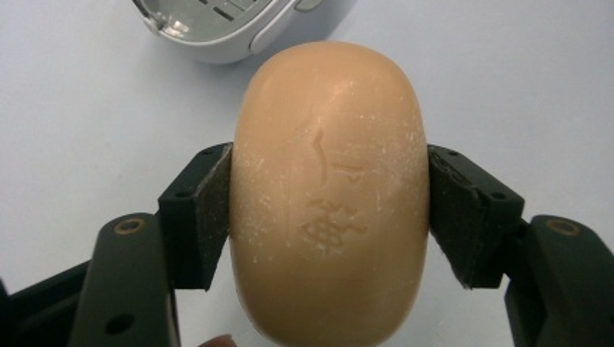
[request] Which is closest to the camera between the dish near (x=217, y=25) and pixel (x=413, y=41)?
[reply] dish near (x=217, y=25)
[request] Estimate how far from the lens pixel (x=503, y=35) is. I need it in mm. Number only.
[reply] 201
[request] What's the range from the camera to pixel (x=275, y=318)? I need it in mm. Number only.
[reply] 80
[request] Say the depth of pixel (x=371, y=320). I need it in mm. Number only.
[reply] 79
